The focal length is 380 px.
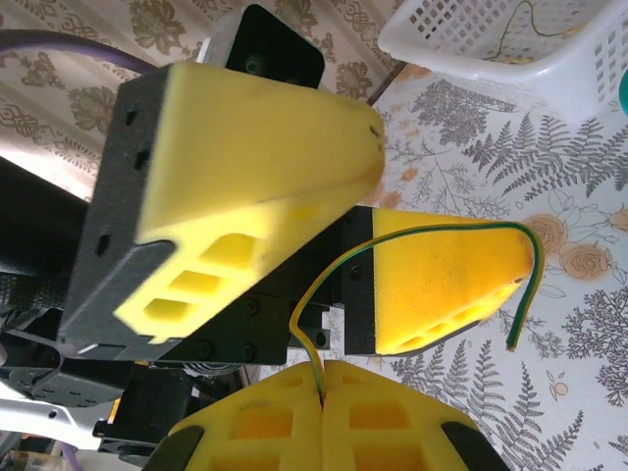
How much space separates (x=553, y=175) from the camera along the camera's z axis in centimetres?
31.8

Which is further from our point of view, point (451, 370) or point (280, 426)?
point (451, 370)

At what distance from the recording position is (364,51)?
2.046 feet

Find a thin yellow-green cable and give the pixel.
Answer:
(412, 231)

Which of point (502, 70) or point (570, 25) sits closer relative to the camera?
point (502, 70)

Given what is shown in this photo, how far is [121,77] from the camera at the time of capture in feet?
1.707

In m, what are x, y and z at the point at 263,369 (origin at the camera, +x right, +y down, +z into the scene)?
(-0.065, 0.162, 0.462)

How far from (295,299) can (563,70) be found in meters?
0.234

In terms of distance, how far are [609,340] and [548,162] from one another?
160mm

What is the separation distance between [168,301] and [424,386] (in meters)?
0.284

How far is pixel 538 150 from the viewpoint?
341 mm

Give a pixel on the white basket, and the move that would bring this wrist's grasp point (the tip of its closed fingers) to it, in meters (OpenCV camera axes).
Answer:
(549, 69), offset (0.147, -0.141, 0.147)

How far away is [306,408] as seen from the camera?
68 millimetres

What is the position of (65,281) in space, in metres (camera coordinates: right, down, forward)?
(-0.103, 0.019, 0.156)

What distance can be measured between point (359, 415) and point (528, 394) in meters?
0.238

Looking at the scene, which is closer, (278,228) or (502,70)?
(278,228)

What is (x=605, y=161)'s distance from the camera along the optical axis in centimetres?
29.4

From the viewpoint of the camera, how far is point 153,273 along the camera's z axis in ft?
0.198

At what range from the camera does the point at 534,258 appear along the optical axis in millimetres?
112
